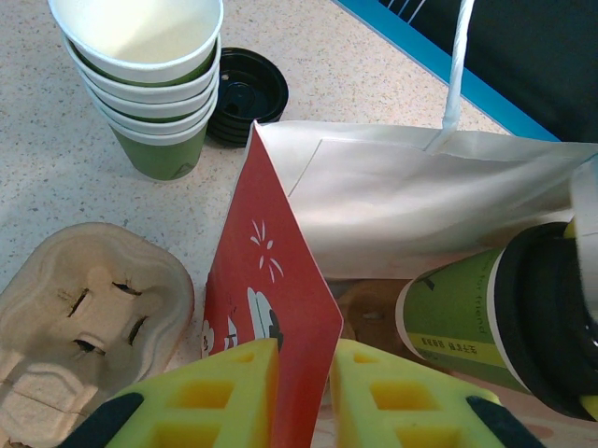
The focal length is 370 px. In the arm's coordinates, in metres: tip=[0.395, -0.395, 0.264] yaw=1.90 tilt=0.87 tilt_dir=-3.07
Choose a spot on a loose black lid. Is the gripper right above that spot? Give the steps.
Loose black lid: at (248, 93)
Going straight down, the gripper lands at: (303, 356)
Error right in the picture ≈ 0.001 m
Error up in the picture ≈ 0.246 m
Picture right, in the arm's axes = (cos(yaw), sin(yaw)) = (cos(1.90), sin(1.90)) = (-0.323, 0.946)
Picture up, in the arm's axes = (-sin(yaw), cos(yaw)) = (-0.946, -0.323)
Move = error right × picture right + error up × picture up = 0.001 × (-0.323, 0.946) + 0.246 × (-0.946, -0.323) = (-0.233, -0.079) m
New position = tip + move = (0.395, -0.395) + (-0.233, -0.079) = (0.162, -0.474) m
Length of the move = √((-0.233)² + (-0.079)²) = 0.246 m
Lined up (within 0.02 m)? 0.246 ≥ 0.02, so no
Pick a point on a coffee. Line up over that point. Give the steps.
Coffee: at (467, 317)
Going straight down, the gripper lands at: (303, 356)
Error right in the picture ≈ 0.101 m
Error up in the picture ≈ 0.018 m
Picture right, in the arm's axes = (cos(yaw), sin(yaw)) = (cos(1.90), sin(1.90)) = (-0.323, 0.946)
Picture up, in the arm's axes = (-sin(yaw), cos(yaw)) = (-0.946, -0.323)
Move = error right × picture right + error up × picture up = 0.101 × (-0.323, 0.946) + 0.018 × (-0.946, -0.323) = (-0.050, 0.090) m
New position = tip + move = (0.395, -0.395) + (-0.050, 0.090) = (0.345, -0.305) m
Length of the move = √((-0.050)² + 0.090²) = 0.103 m
Already lined up (within 0.02 m)? 0.103 ≥ 0.02, so no
